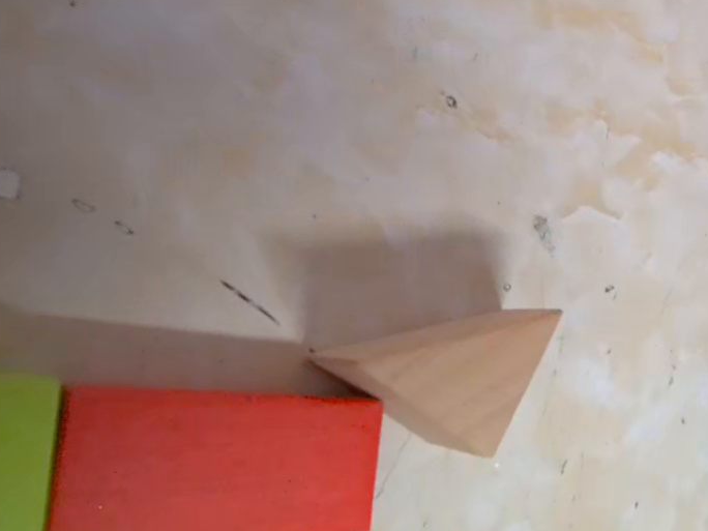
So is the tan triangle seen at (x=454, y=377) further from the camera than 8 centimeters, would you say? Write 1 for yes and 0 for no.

1

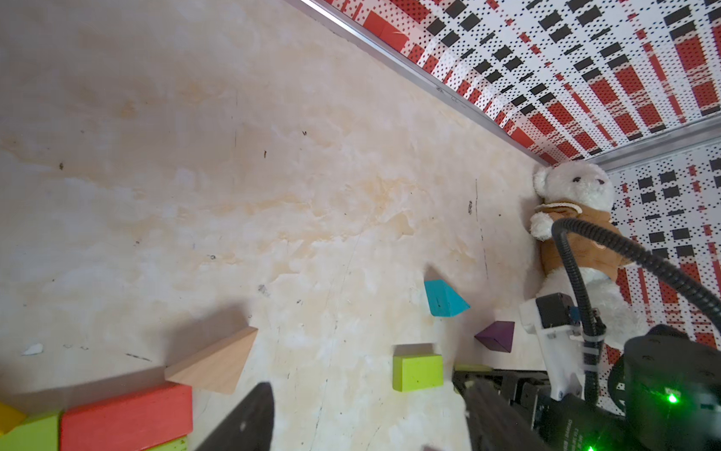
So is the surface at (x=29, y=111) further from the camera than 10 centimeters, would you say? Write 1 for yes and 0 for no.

1

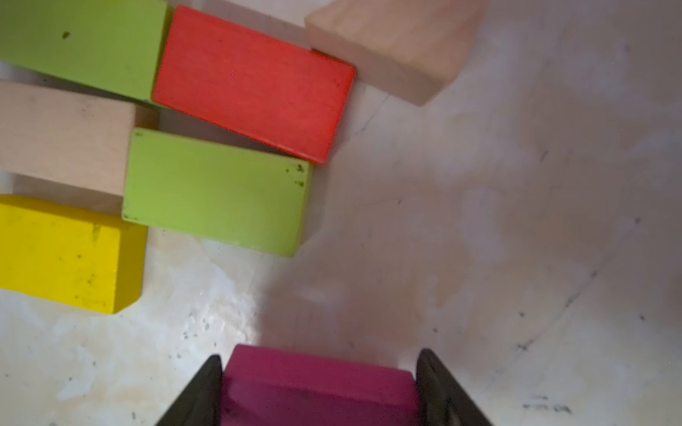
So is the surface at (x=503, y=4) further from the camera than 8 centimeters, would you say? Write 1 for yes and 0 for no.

1

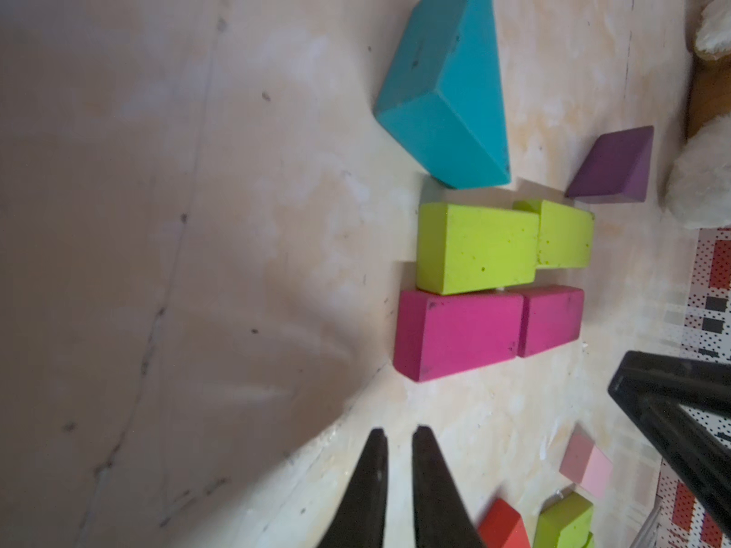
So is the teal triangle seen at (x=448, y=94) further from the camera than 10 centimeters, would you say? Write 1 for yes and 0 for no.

0

